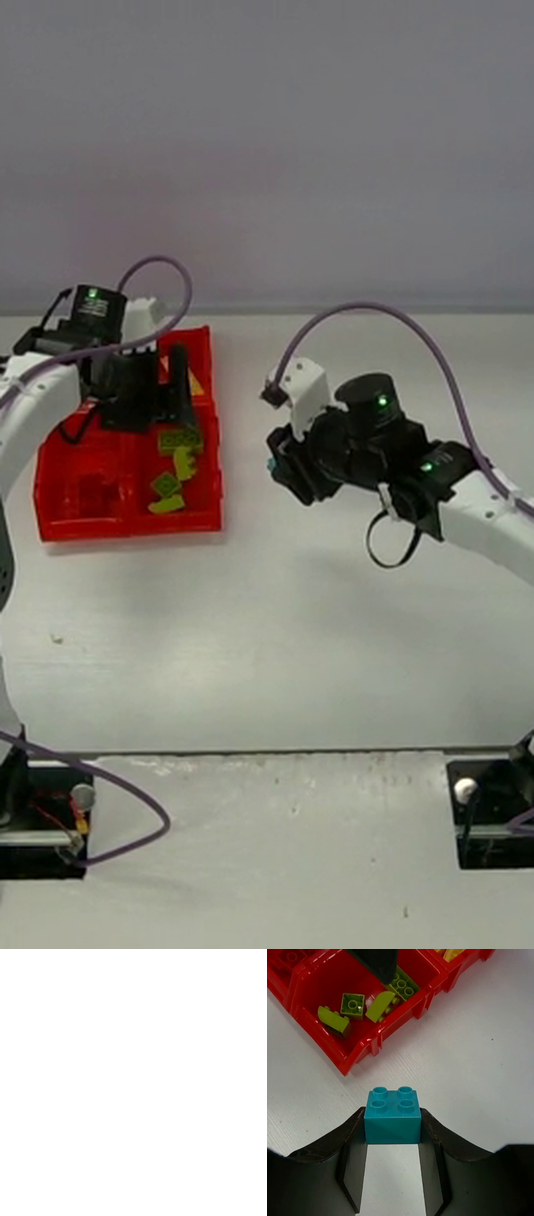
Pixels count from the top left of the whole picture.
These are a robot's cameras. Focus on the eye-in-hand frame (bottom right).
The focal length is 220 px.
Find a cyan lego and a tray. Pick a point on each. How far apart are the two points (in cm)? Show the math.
Cyan lego: pixel (393, 1112), depth ≈ 12.2 cm
Tray: pixel (347, 1063), depth ≈ 27.4 cm
Gap in the image plane ≈ 7.0 cm
Depth gap = 27.4 − 12.2 = 15.2 cm
Straight-line distance = √(gap in the image plane² + depth gap²) = √(7.0² + 15.2²) = 16.7 cm
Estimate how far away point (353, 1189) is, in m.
0.096
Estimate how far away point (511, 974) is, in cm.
36.0
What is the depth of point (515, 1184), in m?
0.034
